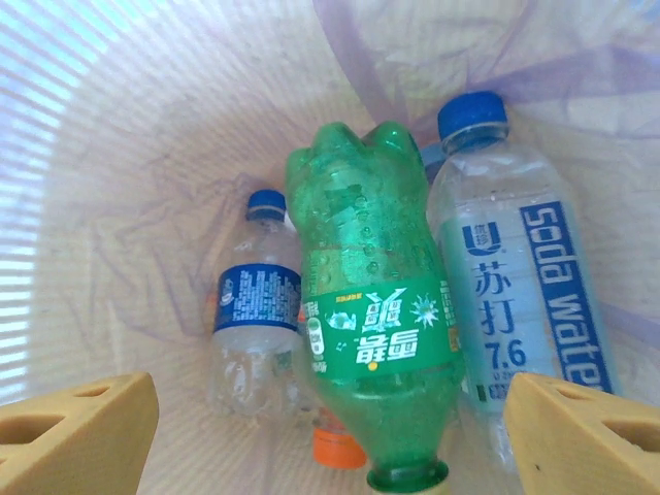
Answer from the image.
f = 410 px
Estimate the camera's range to the orange cap located at 338,451. Measure in cm. Reply in plain English.
Looks like 21 cm.
Depth to the surface at 628,125, please. Measure in cm. Reply in plain English.
The camera is 14 cm from the surface at 628,125.
I'd like the distance from the camera to the surface at 491,389. Measure in cm. Reply in plain English.
Somewhere near 15 cm.
Tell me if the surface at 222,166 is beyond 50 cm from the camera.
No
Looking at this photo, what's the depth of the surface at 476,220 (cm)? Reply in plain English.
Roughly 17 cm from the viewpoint.
How far is the surface at 597,316 from me, looking through this camera (cm)? Reply in plain English.
Close to 15 cm.
